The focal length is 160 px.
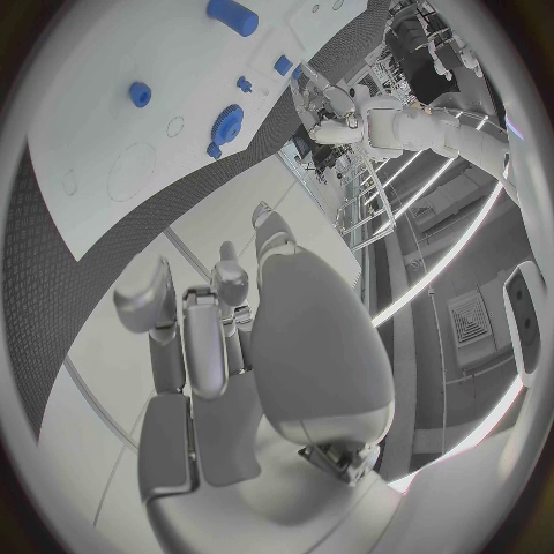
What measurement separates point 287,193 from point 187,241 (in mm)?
862

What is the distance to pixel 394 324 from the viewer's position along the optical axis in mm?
2110

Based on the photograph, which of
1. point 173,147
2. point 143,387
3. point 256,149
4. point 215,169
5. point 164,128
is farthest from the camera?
point 143,387

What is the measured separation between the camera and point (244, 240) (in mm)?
1127

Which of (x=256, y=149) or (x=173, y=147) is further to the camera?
(x=256, y=149)

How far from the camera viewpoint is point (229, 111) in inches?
7.29

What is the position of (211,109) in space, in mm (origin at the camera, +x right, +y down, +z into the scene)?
(-84, -188, 159)

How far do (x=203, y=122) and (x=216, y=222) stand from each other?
2.907 ft

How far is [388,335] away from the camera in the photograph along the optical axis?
2.112 metres

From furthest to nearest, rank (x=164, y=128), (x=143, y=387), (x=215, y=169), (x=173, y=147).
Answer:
1. (x=143, y=387)
2. (x=215, y=169)
3. (x=173, y=147)
4. (x=164, y=128)

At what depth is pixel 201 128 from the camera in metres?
0.177

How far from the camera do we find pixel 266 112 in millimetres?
287

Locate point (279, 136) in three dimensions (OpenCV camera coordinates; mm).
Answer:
(31, -466, 548)

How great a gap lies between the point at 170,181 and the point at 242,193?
979mm

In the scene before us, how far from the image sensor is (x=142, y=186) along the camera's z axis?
0.511 ft

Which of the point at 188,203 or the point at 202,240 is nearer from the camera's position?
the point at 188,203

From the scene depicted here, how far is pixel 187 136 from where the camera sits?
167mm

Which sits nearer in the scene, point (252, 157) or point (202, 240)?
point (252, 157)

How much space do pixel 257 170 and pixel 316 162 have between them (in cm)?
105.3

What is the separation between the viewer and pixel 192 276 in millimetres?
855

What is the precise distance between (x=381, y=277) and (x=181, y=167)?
3.412m

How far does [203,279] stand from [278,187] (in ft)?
2.811

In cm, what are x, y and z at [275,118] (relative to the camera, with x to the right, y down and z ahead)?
(0.8, -36.5, 36.0)
